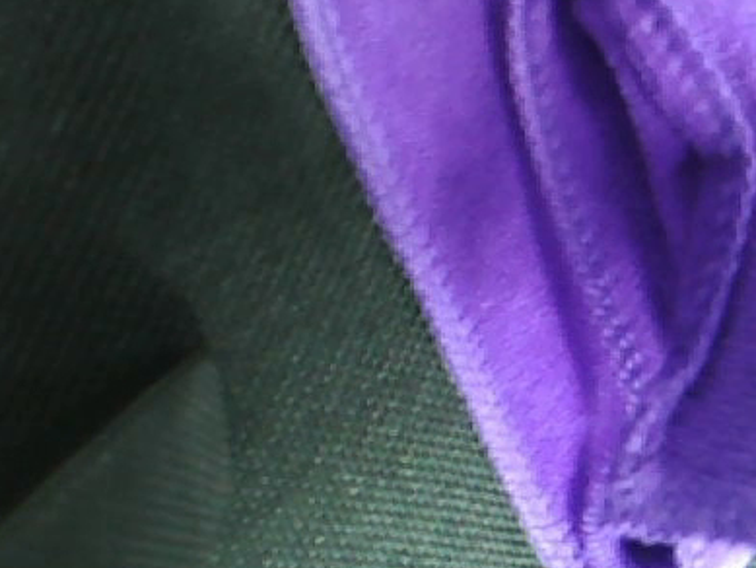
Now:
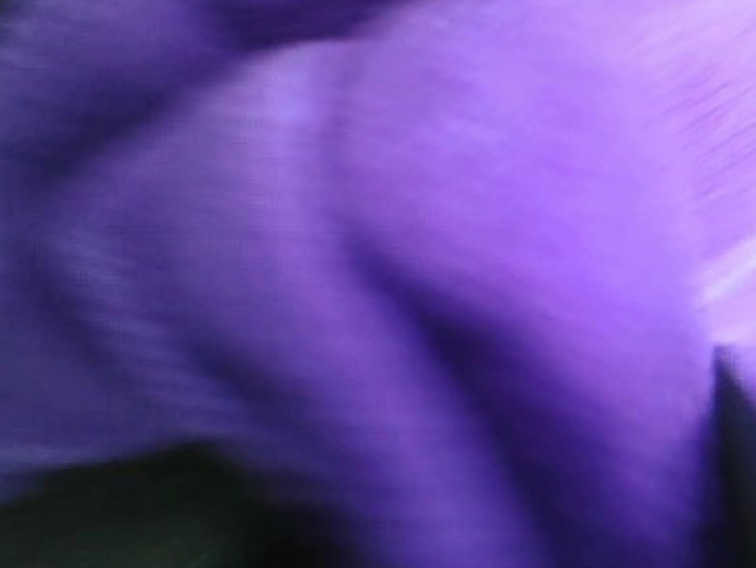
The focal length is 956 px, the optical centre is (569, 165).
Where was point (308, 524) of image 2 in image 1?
on the gripper
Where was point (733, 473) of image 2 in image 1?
on the gripper
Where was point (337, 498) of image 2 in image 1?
on the gripper
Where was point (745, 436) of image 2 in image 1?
on the gripper
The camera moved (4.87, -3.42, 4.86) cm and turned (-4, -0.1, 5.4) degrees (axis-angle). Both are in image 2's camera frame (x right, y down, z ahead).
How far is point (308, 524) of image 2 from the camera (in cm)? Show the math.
Same point in image 1: it moves with the camera, so can't triangulate
Depth ≈ 7.8 cm
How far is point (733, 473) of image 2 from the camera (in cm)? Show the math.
Same point in image 1: it moves with the camera, so can't triangulate
Depth ≈ 9.4 cm
